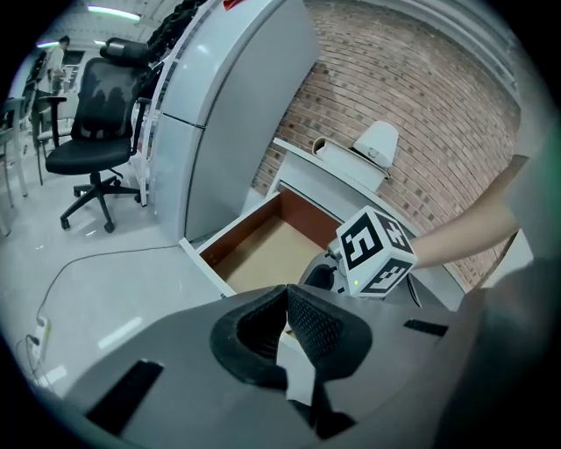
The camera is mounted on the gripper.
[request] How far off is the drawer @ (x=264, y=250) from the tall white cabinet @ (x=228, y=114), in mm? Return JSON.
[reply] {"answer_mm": 584}
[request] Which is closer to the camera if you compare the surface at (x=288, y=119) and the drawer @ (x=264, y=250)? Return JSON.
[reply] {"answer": "drawer @ (x=264, y=250)"}
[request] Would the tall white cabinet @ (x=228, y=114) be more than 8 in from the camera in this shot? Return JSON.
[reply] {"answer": true}
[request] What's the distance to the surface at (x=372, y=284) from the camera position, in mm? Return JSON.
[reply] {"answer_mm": 114}
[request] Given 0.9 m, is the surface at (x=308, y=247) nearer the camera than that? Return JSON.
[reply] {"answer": true}
